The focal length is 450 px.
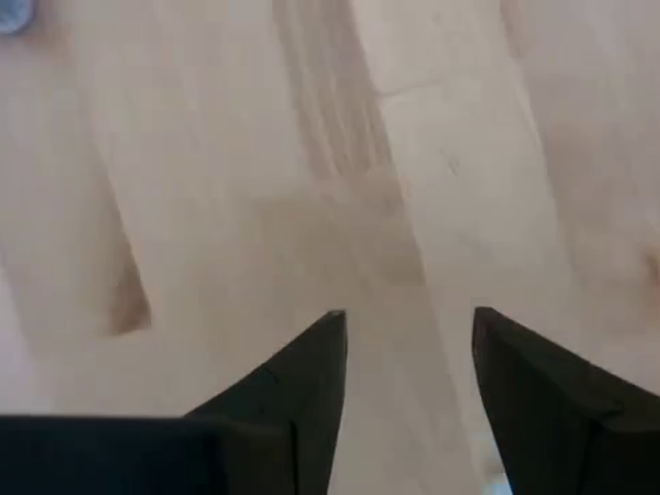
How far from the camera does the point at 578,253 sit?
0.132 m

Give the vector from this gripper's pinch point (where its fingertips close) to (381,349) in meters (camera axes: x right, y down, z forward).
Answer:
(-0.002, 0.013, 0.031)

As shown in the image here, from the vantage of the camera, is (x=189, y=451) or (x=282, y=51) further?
(x=282, y=51)

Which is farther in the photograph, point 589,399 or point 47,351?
point 47,351

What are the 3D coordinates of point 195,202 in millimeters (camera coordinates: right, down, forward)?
(-41, -14, 140)

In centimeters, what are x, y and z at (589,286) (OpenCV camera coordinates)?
(8.0, 1.2, 13.3)

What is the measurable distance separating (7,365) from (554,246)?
177mm

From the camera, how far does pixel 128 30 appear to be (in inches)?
5.37

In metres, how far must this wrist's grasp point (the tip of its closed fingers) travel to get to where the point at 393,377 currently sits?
0.039

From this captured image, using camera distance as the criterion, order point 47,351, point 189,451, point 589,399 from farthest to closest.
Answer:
1. point 47,351
2. point 589,399
3. point 189,451

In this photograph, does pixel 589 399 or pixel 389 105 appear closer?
pixel 589 399

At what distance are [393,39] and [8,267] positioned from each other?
138 millimetres

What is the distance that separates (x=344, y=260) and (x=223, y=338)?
0.045 meters

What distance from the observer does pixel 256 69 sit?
0.135 m

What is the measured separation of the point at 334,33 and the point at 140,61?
58 mm

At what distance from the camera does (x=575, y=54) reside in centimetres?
12.7

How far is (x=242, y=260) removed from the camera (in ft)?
0.459

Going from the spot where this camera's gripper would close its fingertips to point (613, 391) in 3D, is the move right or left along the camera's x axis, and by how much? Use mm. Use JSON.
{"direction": "right", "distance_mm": 23}

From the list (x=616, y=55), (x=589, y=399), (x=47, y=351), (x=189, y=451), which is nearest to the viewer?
(x=189, y=451)

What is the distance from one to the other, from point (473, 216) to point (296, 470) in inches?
3.78

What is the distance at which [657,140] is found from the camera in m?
0.127

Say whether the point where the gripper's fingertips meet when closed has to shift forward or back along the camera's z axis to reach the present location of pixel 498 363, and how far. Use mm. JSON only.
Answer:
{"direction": "back", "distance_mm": 24}

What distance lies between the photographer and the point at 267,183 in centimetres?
13.7

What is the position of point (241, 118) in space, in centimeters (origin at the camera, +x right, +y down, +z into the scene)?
(-2.6, -3.9, 13.6)

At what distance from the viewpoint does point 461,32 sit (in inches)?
5.08

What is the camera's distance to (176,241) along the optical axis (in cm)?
14.1

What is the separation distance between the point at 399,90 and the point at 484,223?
48mm
